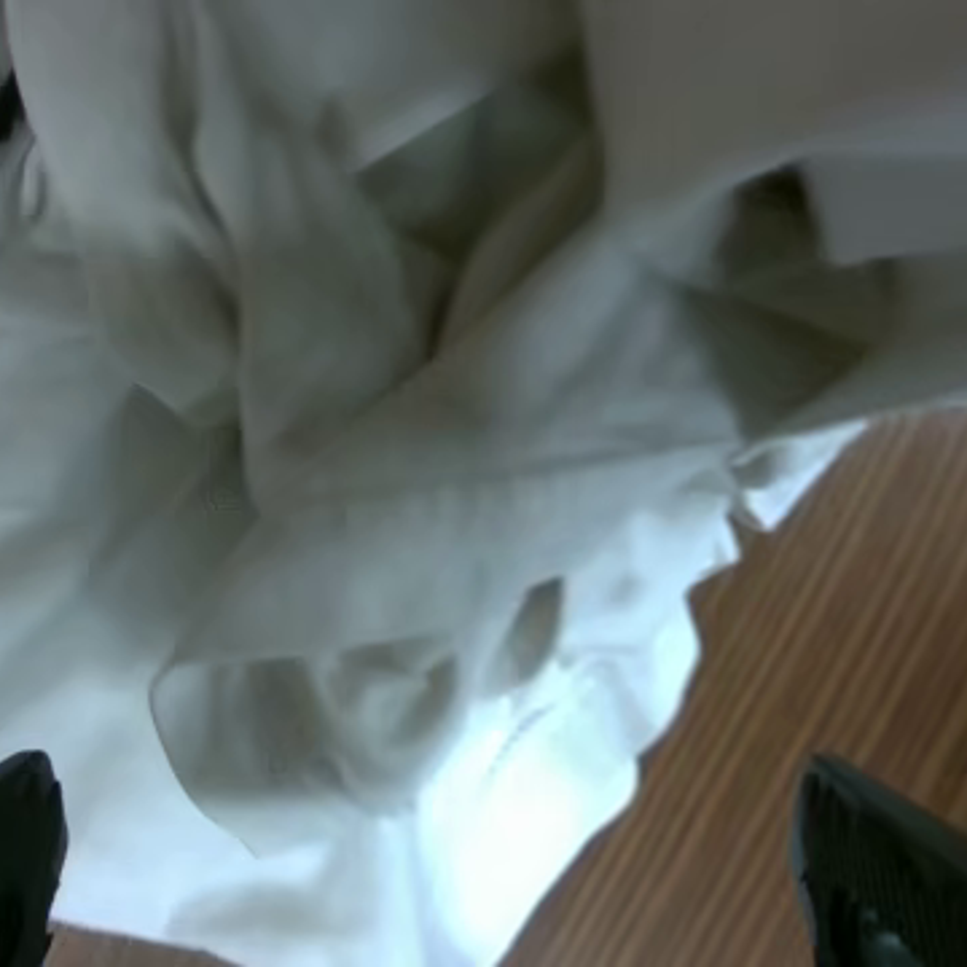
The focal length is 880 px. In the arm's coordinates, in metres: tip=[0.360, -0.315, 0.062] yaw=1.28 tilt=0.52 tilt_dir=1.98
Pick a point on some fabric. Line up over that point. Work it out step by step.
Fabric: at (208, 433)
Where the gripper would land: (330, 687)
Offset right in the image ~ -0.011 m
Offset up in the image ~ 0.035 m
Image right, in the arm's axes = (cos(yaw), sin(yaw)) = (cos(1.28), sin(1.28)) = (0.287, 0.958)
Image up, in the arm's axes = (-sin(yaw), cos(yaw)) = (-0.958, 0.287)
Move = offset right * image right + offset up * image up = -0.011 * (0.287, 0.958) + 0.035 * (-0.958, 0.287) = (-0.037, 0.000) m
Target = tip + move = (0.360, -0.315) + (-0.037, 0.000) = (0.323, -0.315) m
Distance to move = sqrt((-0.037)**2 + 0.000**2) = 0.037 m
Already lined up (within 0.02 m)? 0.037 >= 0.02, so no
